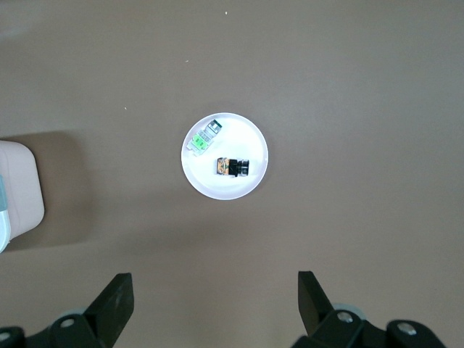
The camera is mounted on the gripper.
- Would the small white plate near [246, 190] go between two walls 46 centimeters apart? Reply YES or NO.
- YES
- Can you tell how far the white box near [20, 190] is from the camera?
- about 55.1 centimeters
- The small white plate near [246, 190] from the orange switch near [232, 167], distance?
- about 6.0 centimeters
